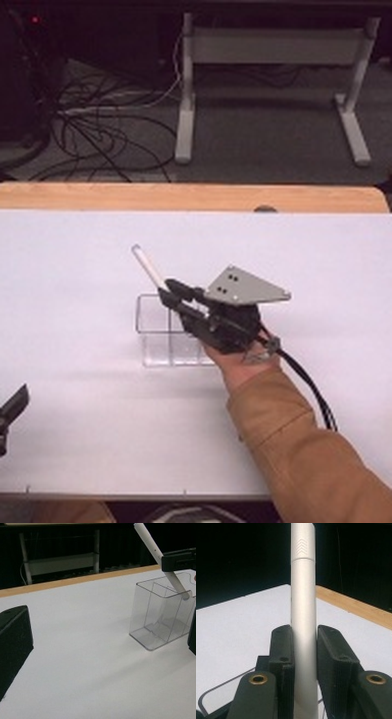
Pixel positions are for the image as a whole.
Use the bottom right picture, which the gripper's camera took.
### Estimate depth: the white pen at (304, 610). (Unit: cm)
9.0

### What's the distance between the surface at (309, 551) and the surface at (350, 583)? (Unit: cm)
149.4

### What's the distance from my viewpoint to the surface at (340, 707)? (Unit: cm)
7.6

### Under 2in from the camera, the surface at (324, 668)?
No.

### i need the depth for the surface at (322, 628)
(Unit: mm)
96

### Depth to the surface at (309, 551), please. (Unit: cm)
9.7

